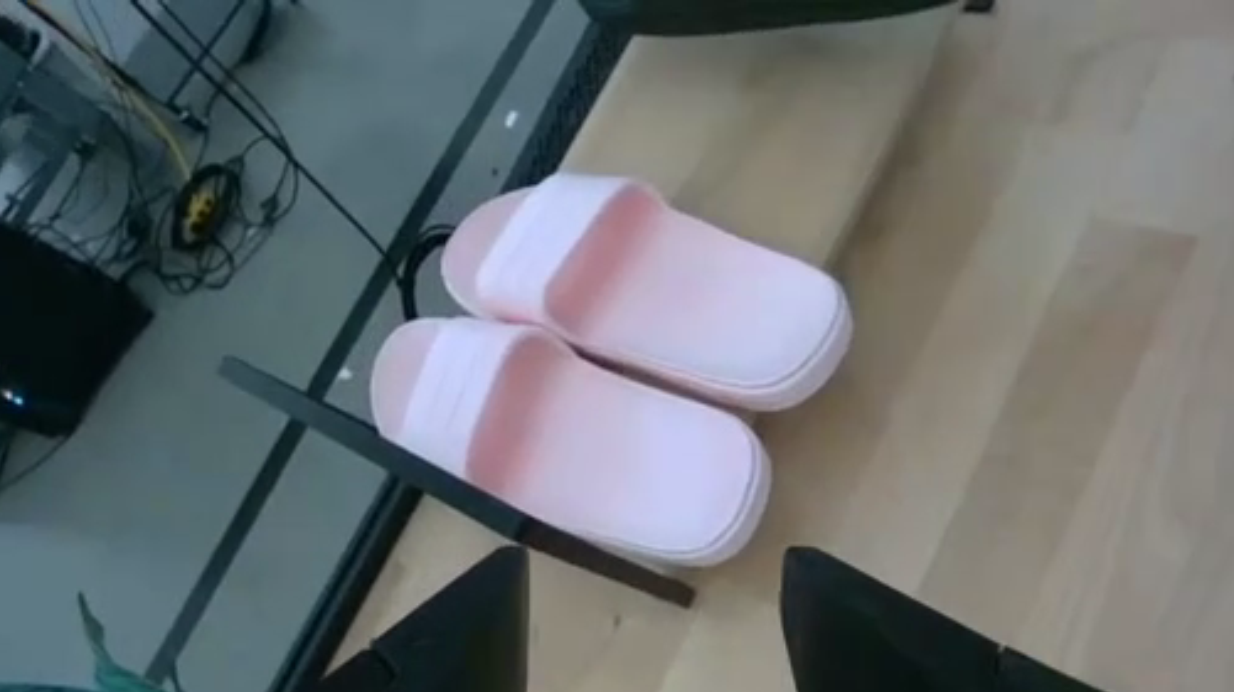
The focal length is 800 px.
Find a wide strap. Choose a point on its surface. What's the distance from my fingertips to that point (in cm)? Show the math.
Where the fingertips would meet: pixel (664, 590), depth ≈ 11.0 cm
Wide strap: pixel (560, 213), depth ≈ 43.5 cm
Forward = object depth - fingertip depth = 43.5 - 11.0 = 32.5 cm
Right of the fingertips ≈ -2.6 cm
Down from the fingertips ≈ -14.9 cm
Straight-line distance = √(forward² + right² + down²) = √(32.5² + (-2.6)² + (-14.9)²) = 35.8 cm
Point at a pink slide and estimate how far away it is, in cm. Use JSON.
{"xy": [619, 459], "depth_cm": 39.6}
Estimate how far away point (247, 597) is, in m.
1.77
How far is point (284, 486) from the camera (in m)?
1.83
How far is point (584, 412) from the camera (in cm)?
41.5
